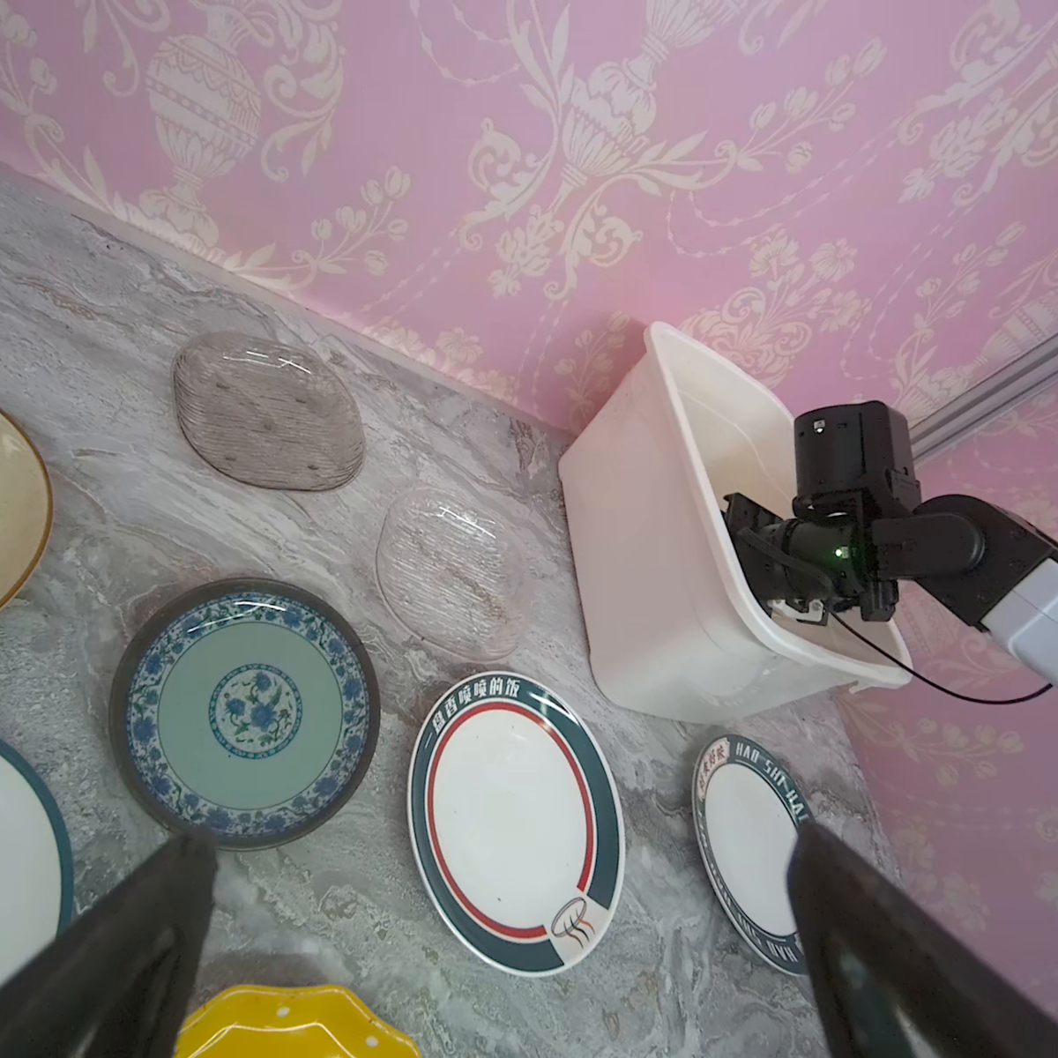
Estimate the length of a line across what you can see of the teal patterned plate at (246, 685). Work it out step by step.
Actual span ≈ 15.0 cm
Opposite edges: (120, 664), (370, 758)
Apparent span = √((370 - 120)² + (758 - 664)²) = 267 px
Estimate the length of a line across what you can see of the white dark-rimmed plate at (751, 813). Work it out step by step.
Actual span ≈ 16.9 cm
Opposite edges: (747, 942), (753, 742)
Apparent span = √((753 - 747)² + (942 - 742)²) = 200 px
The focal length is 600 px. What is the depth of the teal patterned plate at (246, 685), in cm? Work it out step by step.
Depth = focal length · actual span / apparent span = 600 · 15.0 / 267 = 33.7 cm
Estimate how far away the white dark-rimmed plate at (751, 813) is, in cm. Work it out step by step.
Depth = focal length · actual span / apparent span = 600 · 16.9 / 200 = 50.7 cm
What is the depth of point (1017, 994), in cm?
6.2
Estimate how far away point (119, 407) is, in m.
0.416
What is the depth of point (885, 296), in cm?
64.2
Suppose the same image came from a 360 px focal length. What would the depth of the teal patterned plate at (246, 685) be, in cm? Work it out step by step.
Depth = focal length · actual span / apparent span = 360 · 15.0 / 267 = 20.2 cm
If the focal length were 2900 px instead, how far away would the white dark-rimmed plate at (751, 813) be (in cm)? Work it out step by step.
Depth = focal length · actual span / apparent span = 2900 · 16.9 / 200 = 245.0 cm
